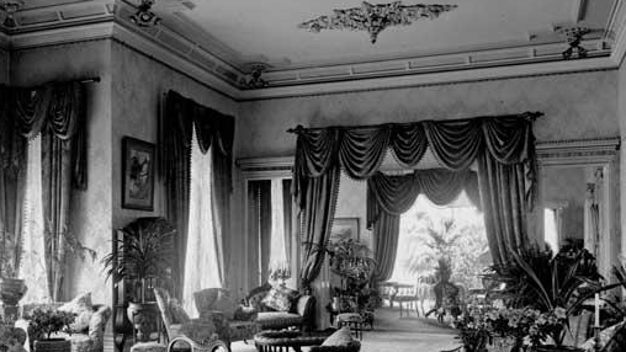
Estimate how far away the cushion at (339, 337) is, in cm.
632.8
